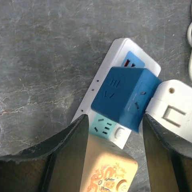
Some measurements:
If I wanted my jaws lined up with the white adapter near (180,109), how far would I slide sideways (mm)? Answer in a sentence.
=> For the fingers to line up with the white adapter near (180,109), the hand should shift 61 mm right.
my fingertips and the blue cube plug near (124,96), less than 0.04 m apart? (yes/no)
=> yes
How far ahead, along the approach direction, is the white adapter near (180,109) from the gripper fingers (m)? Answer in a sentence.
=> The fingertips would draw level with the white adapter near (180,109) after a forward move of 0.012 m.
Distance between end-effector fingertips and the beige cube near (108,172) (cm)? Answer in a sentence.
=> Distance from the claw tips to the beige cube near (108,172) is estimated at 5.3 cm.
